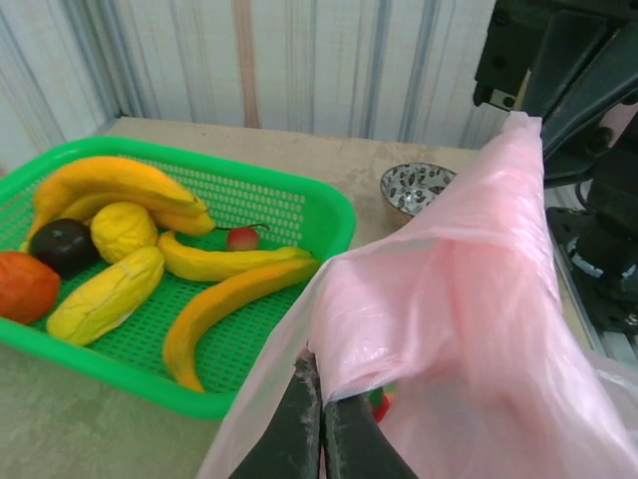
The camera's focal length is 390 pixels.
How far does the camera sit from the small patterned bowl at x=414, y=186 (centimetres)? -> ~53.9 cm.
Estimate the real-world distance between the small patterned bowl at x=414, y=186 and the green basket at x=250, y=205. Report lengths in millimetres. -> ~231 mm.
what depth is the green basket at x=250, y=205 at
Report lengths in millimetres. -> ~457 mm.
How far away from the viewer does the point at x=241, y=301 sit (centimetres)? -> ~39.9 cm.
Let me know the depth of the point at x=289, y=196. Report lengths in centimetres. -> ~43.5 cm.
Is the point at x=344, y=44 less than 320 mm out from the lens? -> No.
